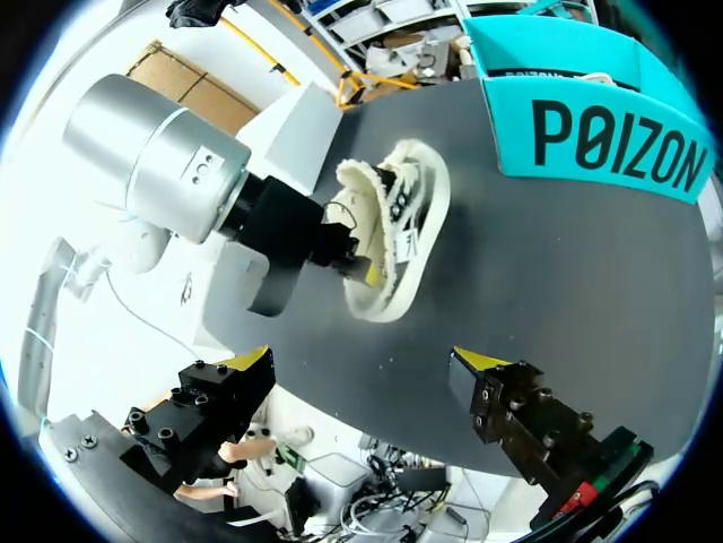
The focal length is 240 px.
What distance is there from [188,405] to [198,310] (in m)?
1.26

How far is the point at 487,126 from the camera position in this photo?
30.8cm

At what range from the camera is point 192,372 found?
6.4cm

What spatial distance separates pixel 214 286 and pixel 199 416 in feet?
2.36

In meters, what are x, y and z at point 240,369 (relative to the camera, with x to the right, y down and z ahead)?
(-0.047, 0.038, 0.076)

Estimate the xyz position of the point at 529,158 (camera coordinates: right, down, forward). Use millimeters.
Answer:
(207, -137, 221)

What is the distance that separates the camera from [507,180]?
267 millimetres

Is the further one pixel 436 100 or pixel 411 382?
pixel 436 100

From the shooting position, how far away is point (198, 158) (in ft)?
0.40

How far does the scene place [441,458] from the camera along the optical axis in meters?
0.20

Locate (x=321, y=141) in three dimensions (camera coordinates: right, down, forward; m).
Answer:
(-0.099, -0.299, 0.503)

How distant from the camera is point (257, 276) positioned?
0.19 m

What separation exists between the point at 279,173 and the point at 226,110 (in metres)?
1.35

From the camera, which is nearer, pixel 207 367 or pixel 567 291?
pixel 207 367

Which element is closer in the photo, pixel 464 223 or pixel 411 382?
pixel 411 382

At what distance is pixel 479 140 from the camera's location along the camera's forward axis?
0.31m

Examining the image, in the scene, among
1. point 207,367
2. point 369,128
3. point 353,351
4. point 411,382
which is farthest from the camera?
point 369,128

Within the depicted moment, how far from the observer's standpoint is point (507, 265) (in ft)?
0.79

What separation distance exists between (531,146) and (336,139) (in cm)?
45.2

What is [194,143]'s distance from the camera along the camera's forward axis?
118 millimetres

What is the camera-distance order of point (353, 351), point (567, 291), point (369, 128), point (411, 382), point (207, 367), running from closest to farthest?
1. point (207, 367)
2. point (567, 291)
3. point (411, 382)
4. point (353, 351)
5. point (369, 128)

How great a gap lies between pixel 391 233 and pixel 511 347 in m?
0.18

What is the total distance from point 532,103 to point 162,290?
1.71 metres
